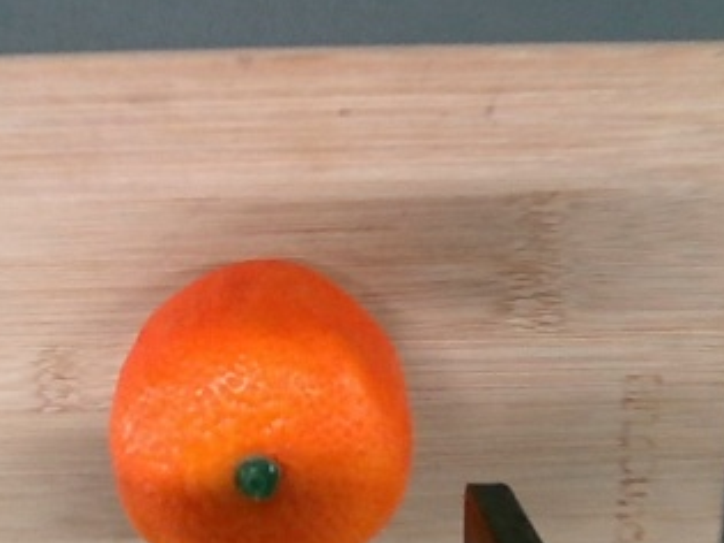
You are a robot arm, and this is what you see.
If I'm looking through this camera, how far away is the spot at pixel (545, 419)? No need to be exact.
About 246 mm.
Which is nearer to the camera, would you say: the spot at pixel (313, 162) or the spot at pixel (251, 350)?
The spot at pixel (251, 350).
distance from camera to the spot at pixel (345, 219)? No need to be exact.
About 224 mm.
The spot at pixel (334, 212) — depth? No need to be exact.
About 223 mm.
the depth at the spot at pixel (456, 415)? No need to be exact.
About 243 mm.
